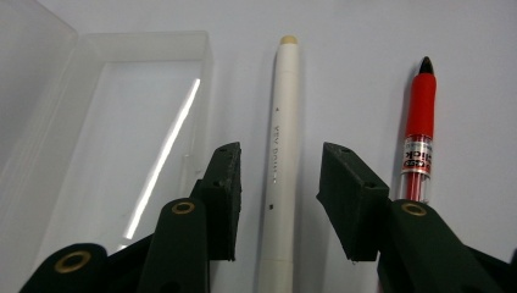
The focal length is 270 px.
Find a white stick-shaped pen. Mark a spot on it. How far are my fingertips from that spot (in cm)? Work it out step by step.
Where the fingertips would meet: at (281, 164), depth ~ 11.4 cm
White stick-shaped pen: at (281, 141), depth ~ 12.5 cm
Ahead = object depth - fingertip depth = 12.5 - 11.4 = 1.1 cm
Right of the fingertips ~ 0.1 cm
Down from the fingertips ~ -1.0 cm
Total distance = sqrt(ahead**2 + right**2 + down**2) = sqrt(1.1**2 + 0.1**2 + (-1.0)**2) = 1.5 cm
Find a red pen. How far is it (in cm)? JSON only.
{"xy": [420, 122], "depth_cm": 12.4}
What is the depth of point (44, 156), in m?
0.134
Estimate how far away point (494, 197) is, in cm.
11.8
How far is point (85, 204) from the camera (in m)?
0.125
